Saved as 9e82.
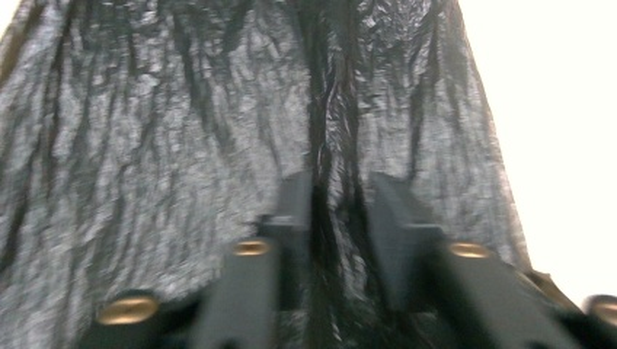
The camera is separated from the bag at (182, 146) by 6 inches.
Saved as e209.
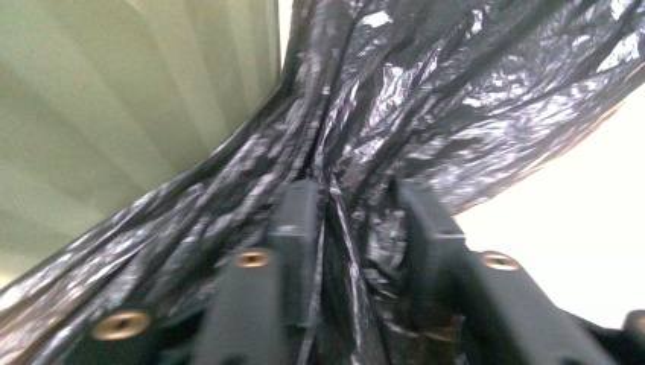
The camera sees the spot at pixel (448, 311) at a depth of 3 inches.
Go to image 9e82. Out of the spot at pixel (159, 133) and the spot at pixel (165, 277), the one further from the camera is the spot at pixel (159, 133).
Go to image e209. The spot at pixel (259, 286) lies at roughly 2 inches from the camera.
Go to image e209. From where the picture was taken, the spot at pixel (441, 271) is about 3 inches away.
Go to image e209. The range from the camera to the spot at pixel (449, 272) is 3 inches.
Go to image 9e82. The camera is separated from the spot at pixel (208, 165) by 6 inches.
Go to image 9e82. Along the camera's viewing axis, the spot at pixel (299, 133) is 6 inches out.
